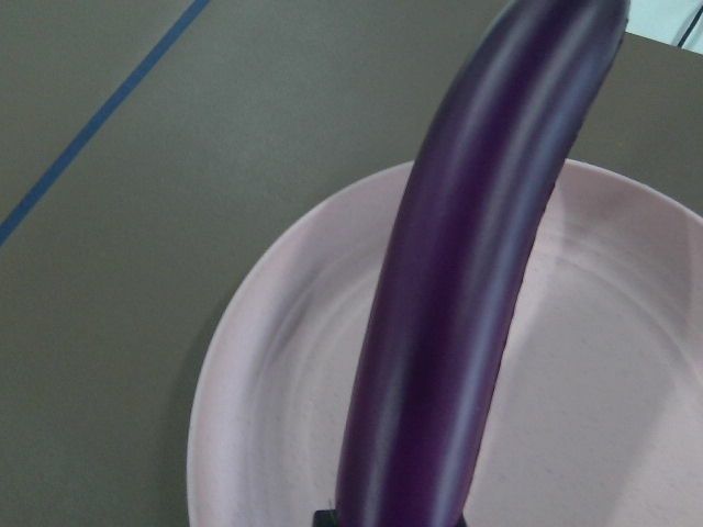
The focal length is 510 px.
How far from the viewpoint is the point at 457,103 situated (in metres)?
0.09

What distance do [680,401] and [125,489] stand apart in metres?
0.23

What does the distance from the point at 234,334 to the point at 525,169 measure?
16.4 cm

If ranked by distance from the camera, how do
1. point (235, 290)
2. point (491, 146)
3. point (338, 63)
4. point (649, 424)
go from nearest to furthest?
point (491, 146), point (649, 424), point (235, 290), point (338, 63)

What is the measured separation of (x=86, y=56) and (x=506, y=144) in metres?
0.34

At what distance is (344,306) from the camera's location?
230 mm

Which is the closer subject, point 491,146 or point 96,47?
point 491,146

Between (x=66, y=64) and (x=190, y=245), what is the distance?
0.17m

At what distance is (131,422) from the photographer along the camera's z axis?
9.14 inches

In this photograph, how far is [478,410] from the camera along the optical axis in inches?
3.64

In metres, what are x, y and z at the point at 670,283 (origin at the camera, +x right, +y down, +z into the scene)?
(0.130, 0.007, 0.207)

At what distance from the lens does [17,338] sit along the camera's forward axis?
0.26m

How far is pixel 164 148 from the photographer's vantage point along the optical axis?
291 mm

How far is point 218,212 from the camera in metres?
0.27

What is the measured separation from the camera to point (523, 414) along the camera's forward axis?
0.20 m

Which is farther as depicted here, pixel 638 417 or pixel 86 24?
pixel 86 24

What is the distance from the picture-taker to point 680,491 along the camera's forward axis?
18.4cm

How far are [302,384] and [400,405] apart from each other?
137 millimetres

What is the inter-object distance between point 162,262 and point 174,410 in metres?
0.07

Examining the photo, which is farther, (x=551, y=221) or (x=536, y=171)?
(x=551, y=221)

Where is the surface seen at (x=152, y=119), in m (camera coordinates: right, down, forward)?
(-0.118, -0.087, 0.301)

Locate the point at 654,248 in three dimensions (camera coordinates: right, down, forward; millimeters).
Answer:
(125, -7, 211)

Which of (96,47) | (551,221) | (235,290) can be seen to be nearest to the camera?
(551,221)
